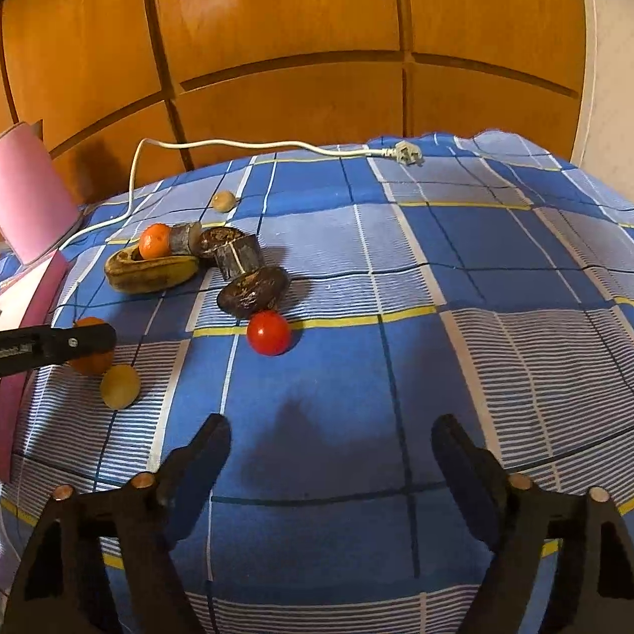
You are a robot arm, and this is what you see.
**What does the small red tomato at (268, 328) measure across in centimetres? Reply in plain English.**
That'd be about 2.6 centimetres.

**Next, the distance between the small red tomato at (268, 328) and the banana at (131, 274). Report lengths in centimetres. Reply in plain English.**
It's about 14.6 centimetres.

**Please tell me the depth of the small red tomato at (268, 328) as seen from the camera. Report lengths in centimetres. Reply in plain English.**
About 17.1 centimetres.

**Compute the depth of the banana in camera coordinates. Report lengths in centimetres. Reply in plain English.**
Looks like 21.7 centimetres.

